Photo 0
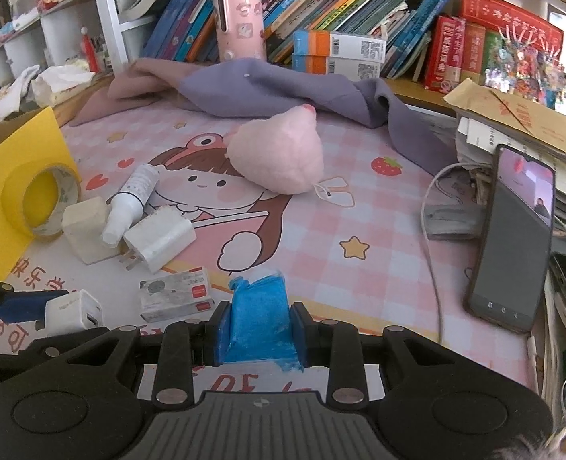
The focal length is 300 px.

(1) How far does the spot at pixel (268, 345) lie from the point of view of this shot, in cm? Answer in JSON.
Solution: {"result_cm": 12.7}
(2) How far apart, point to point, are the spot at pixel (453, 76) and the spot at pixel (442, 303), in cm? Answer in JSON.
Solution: {"result_cm": 43.4}
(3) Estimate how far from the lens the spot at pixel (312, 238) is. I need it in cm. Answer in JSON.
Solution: {"result_cm": 26.0}
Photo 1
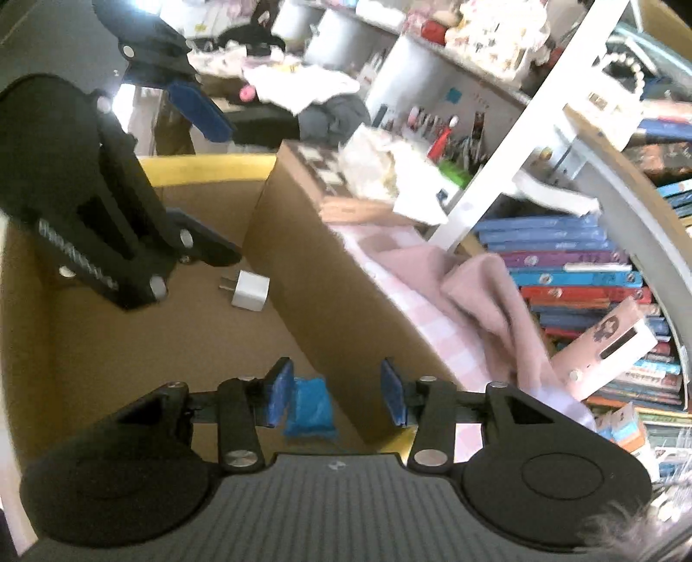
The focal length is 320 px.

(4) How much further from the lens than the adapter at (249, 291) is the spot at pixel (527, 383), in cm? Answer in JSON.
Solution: {"result_cm": 4.2}
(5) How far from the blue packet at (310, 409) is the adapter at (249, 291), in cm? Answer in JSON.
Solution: {"result_cm": 11.2}
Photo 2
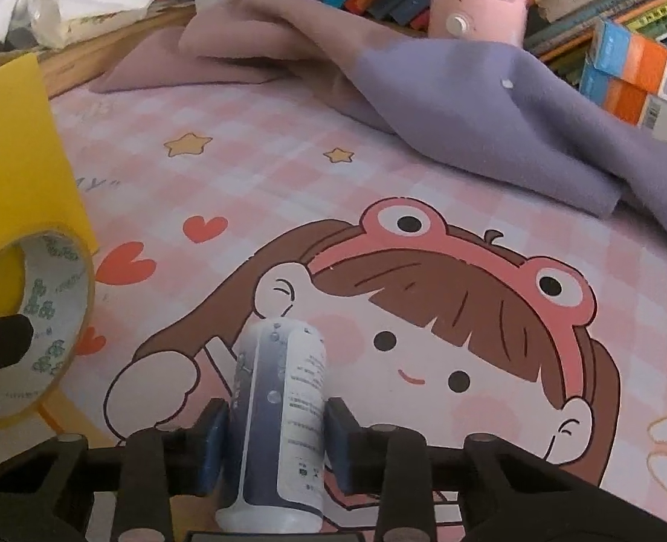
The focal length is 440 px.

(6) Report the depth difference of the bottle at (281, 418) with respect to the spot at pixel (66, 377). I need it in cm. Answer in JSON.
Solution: {"result_cm": -5.3}
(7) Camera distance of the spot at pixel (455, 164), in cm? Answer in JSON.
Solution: {"result_cm": 28.6}
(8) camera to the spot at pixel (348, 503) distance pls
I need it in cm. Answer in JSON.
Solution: {"result_cm": 13.8}
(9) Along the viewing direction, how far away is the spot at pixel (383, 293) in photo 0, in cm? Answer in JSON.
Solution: {"result_cm": 21.9}
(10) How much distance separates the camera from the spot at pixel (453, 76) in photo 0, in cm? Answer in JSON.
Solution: {"result_cm": 42.2}
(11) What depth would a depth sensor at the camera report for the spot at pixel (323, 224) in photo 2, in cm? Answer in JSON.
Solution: {"result_cm": 24.7}
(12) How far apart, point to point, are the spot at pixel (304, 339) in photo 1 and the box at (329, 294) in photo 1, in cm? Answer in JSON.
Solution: {"result_cm": 5.5}
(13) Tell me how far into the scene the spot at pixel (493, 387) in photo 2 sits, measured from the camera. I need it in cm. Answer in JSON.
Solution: {"result_cm": 17.9}
